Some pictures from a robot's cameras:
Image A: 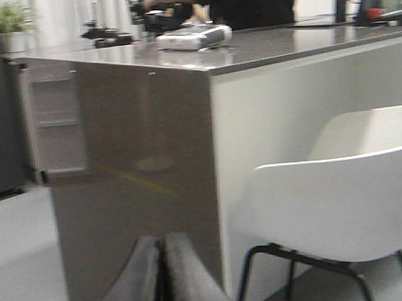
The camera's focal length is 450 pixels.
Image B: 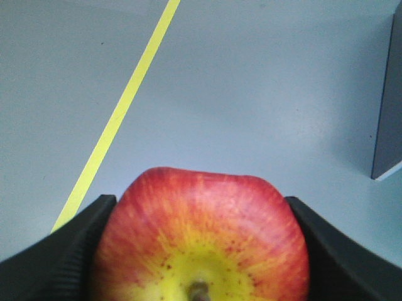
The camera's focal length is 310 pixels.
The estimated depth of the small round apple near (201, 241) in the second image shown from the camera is 0.09 m.
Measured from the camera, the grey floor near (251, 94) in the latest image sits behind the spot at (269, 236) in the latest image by 1.17 m.
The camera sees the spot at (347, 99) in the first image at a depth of 1.49 m.
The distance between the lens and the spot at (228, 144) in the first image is 1.02 m.
